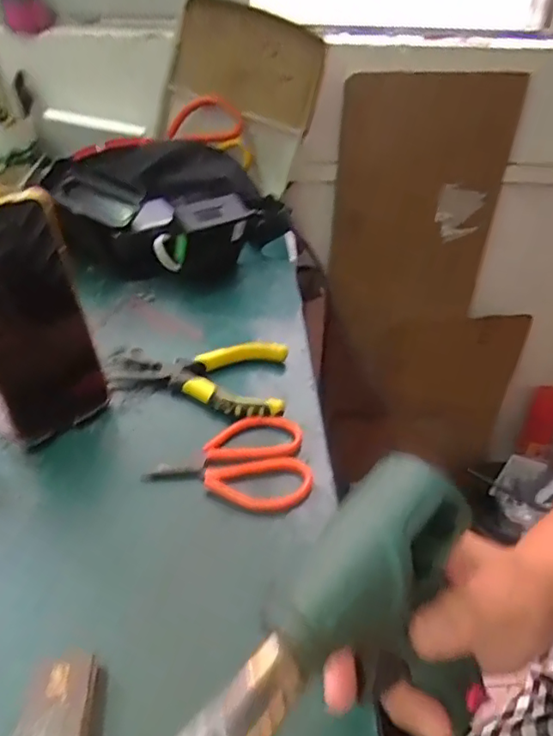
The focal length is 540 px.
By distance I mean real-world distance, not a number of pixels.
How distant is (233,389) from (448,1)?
44.3 centimetres

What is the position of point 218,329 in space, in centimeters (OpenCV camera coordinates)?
(-5.8, -3.8, 54.2)

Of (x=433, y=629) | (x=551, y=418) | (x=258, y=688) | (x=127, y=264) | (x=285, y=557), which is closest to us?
(x=258, y=688)

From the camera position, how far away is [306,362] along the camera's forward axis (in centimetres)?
48.4

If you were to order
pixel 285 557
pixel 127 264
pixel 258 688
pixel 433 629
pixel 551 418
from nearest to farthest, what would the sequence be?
pixel 258 688 < pixel 433 629 < pixel 285 557 < pixel 127 264 < pixel 551 418

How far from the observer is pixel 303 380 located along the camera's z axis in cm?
47.3

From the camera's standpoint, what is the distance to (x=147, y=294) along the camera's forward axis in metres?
0.564

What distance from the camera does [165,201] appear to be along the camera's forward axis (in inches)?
23.44

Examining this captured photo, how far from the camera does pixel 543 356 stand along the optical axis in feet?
3.481

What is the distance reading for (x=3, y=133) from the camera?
0.663 m

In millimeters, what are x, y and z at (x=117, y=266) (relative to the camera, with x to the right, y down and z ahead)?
(-167, -107, 569)

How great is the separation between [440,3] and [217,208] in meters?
0.312

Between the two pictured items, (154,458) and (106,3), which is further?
(106,3)

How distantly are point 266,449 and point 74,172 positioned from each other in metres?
0.367

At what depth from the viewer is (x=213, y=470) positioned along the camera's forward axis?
38.5cm

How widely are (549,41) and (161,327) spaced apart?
0.492m

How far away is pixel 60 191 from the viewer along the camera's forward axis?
56.2 cm

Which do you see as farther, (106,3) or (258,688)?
(106,3)

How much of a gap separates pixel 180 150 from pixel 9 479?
395 mm

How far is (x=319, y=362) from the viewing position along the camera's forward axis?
37.87 inches

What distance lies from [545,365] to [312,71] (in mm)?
729

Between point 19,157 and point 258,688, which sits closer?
point 258,688

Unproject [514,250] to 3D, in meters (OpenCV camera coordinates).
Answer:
(0.384, -0.189, 0.875)
